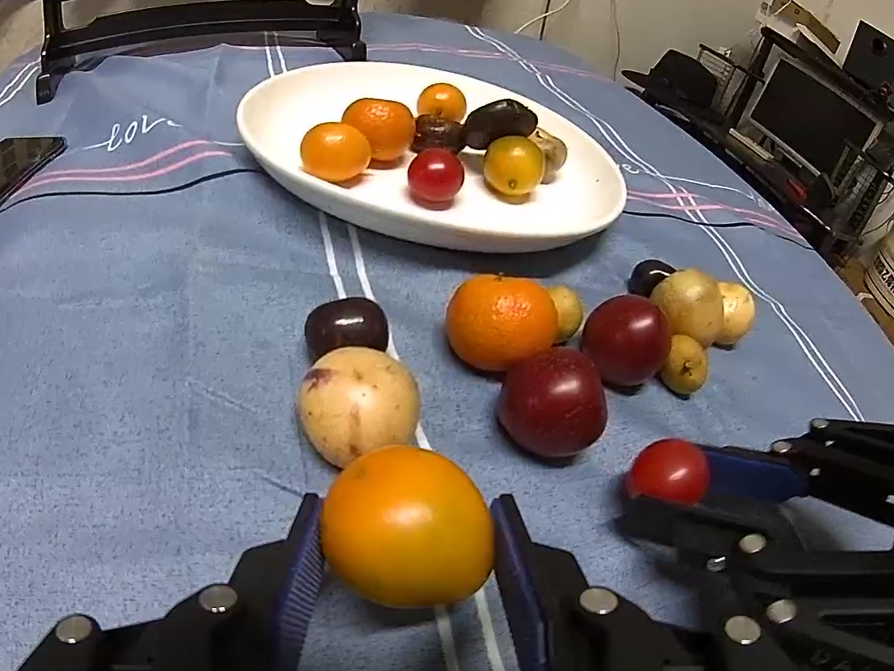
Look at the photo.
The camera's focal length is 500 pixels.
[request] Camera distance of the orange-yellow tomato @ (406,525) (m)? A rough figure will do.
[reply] 0.10
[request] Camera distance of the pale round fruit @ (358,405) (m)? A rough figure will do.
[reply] 0.15
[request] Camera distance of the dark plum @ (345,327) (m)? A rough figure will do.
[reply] 0.18
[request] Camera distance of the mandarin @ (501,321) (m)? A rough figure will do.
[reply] 0.18
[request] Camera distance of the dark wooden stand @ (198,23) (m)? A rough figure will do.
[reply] 0.41
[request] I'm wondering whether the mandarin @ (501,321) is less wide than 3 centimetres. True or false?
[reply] false
